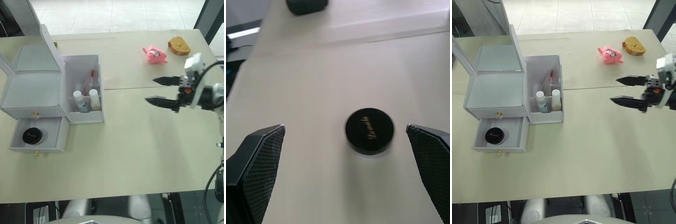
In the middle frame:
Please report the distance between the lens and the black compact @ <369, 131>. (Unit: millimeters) 190mm
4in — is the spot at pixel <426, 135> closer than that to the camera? yep
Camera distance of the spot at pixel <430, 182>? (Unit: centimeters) 7.9cm
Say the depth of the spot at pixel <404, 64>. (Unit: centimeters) 27.0cm
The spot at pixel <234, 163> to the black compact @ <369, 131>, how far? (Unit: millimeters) 146mm
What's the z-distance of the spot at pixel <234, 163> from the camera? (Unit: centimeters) 6.0cm
